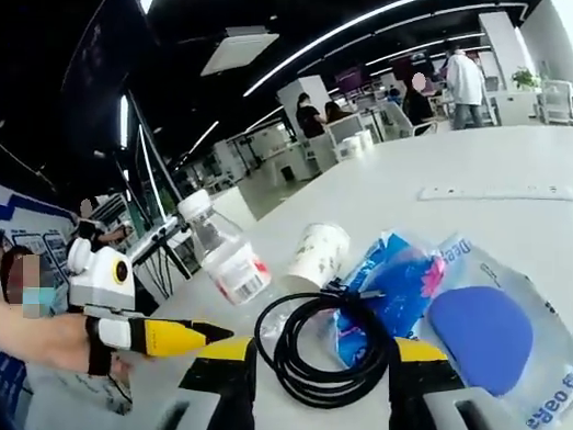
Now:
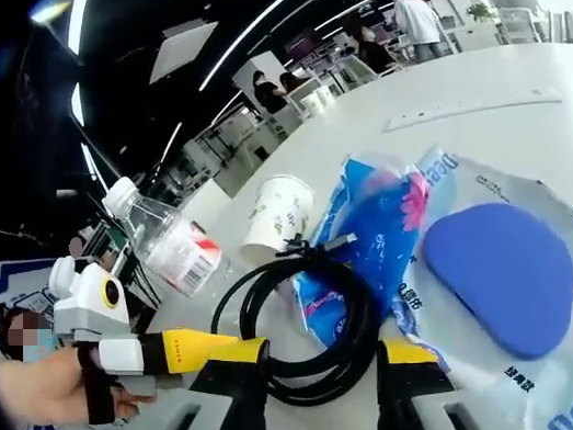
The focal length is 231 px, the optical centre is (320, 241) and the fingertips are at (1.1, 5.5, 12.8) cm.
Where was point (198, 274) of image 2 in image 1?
[250, 290]
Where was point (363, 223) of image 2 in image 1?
[390, 282]
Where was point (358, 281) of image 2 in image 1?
[380, 325]
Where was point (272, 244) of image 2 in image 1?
[314, 279]
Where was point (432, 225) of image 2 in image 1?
[439, 294]
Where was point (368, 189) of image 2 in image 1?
[401, 258]
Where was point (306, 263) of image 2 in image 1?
[343, 303]
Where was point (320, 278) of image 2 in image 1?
[350, 316]
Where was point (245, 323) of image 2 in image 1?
[290, 341]
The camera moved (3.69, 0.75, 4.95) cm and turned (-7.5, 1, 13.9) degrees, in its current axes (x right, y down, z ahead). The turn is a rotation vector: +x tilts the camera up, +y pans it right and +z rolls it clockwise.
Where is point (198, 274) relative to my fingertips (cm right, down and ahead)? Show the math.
In image 1: (250, 290)
Lens distortion: too large to triangulate
Estimated depth ≈ 16.8 cm
Right of the camera ≈ -9.9 cm
Down from the camera ≈ 2.7 cm
From the fingertips = (right, down, depth) − fingertips = (-9.9, 2.7, 16.8) − (1.1, 5.5, 12.8) = (-11.0, -2.8, 4.0) cm
Would the fingertips close on that exact spot? no
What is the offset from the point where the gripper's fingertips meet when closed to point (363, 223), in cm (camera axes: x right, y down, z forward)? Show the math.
In image 1: (390, 282)
Lens distortion: too large to triangulate
Estimated depth ≈ 15.4 cm
Right of the camera = (x − centre x) × depth ÷ focal length = (363 − 320) × 15.4 ÷ 231 = 2.9 cm
Down from the camera = (y − centre y) × depth ÷ focal length = (223 − 241) × 15.4 ÷ 231 = -1.2 cm
From the fingertips = (right, down, depth) − fingertips = (2.9, -1.2, 15.4) − (1.1, 5.5, 12.8) = (1.8, -6.7, 2.6) cm
Would the fingertips close on that exact spot? no
